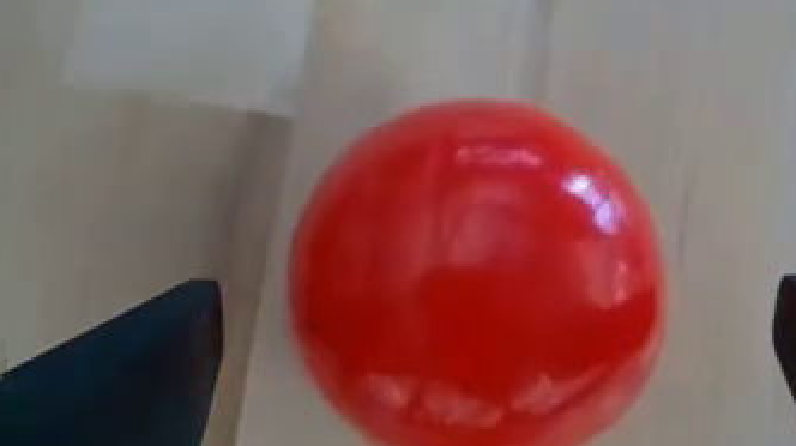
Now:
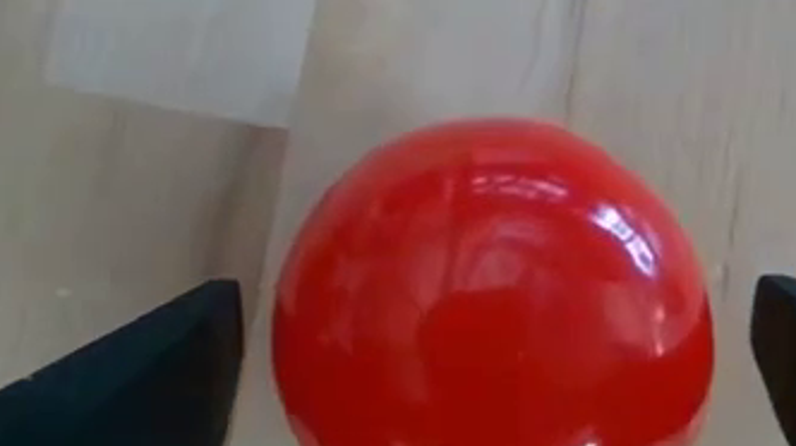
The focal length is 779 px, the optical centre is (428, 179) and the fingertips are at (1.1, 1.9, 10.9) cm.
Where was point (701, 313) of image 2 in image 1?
[656, 265]
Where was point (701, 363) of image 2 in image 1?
[656, 307]
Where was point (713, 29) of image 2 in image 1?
[662, 26]
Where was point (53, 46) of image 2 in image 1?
[73, 47]
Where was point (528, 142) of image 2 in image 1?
[506, 119]
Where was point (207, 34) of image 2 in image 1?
[215, 34]
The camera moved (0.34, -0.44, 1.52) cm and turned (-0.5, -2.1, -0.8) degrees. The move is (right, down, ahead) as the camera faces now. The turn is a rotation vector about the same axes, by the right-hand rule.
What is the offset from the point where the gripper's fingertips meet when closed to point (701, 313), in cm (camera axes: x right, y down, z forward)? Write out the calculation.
Match in image 1: (656, 265)
Lens distortion: small
Without the rotation = (656, 265) rotated by (0.5, 2.1, 0.8) degrees = (686, 262)
Shift in y = 262 - 313 = -51 px
Pixels from centre = 262 - 179 = 83 px
Depth = (focal length * move down - pixels from centre * move ahead) / shift = (779 * (-0.44) - 83 * 1.52) / (-51) = (-342.76 - 126.16) / (-51) = -468.92 / (-51) = 9.2 cm
Right of the camera = (x - centre x) * depth / focal length = (701 - 428) * 9.2 / 779 = 3.2 cm
Down from the camera = (y - centre y) * depth / focal length = (313 - 179) * 9.2 / 779 = 1.6 cm
From the fingertips = (right, down, depth) - fingertips = (3.2, 1.6, 9.2) - (1.1, 1.9, 10.9) = (2.1, -0.3, -1.7) cm
Is that point where the fingertips would close? maybe
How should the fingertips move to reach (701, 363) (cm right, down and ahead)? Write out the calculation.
Match in image 1: (656, 307)
Lens distortion: small
Without the rotation = (656, 307) rotated by (0.5, 2.1, 0.8) degrees = (685, 305)
Shift in y = 305 - 363 = -58 px
Pixels from centre = 305 - 179 = 126 px
Depth = (focal length * move down - pixels from centre * move ahead) / shift = (779 * (-0.44) - 126 * 1.52) / (-58) = (-342.76 - 191.52) / (-58) = -534.28 / (-58) = 9.2 cm
Right of the camera = (x - centre x) * depth / focal length = (701 - 428) * 9.2 / 779 = 3.2 cm
Down from the camera = (y - centre y) * depth / focal length = (363 - 179) * 9.2 / 779 = 2.2 cm
From the fingertips = (right, down, depth) - fingertips = (3.2, 2.2, 9.2) - (1.1, 1.9, 10.9) = (2.1, 0.3, -1.7) cm
Is that point where the fingertips would close? maybe
